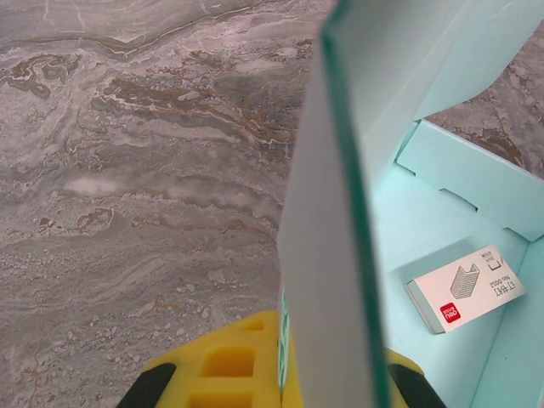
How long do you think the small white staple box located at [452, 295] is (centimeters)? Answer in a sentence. The span of the small white staple box located at [452, 295] along its longest direction is 5.6 centimeters.
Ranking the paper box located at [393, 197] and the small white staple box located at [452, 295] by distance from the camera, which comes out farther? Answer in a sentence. Comparing the paper box located at [393, 197] with the small white staple box located at [452, 295], the object at greater depth is the paper box.
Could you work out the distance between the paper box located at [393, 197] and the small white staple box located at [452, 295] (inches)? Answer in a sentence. Between the paper box located at [393, 197] and the small white staple box located at [452, 295], the distance is 2.8 inches.
